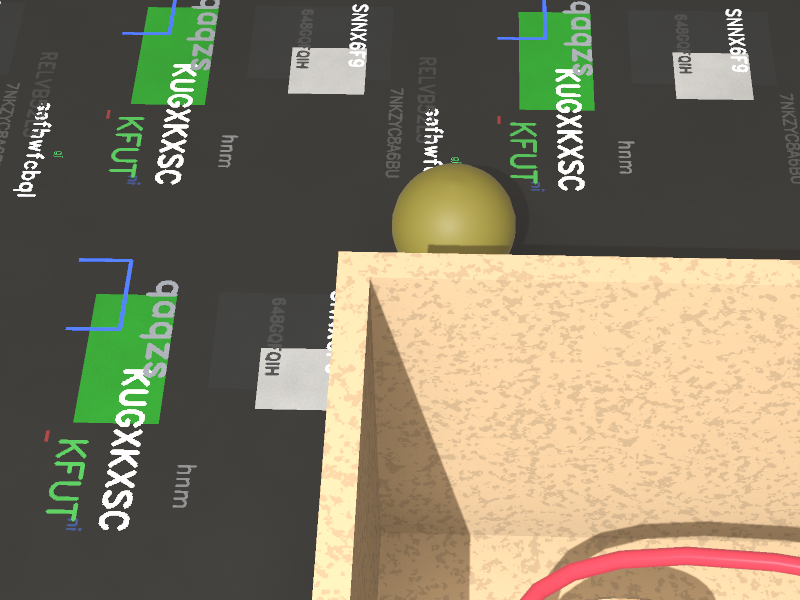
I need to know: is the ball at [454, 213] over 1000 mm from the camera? Nope.
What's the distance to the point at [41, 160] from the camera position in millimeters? Around 898 mm.
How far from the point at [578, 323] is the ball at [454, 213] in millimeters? Around 170 mm.
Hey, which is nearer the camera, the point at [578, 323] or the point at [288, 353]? The point at [578, 323].
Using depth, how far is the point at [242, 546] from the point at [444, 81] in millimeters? Around 289 mm.
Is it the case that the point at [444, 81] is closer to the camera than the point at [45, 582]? Nope.
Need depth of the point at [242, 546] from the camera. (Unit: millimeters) Around 757 mm.
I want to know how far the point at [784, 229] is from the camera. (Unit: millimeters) Around 862 mm.
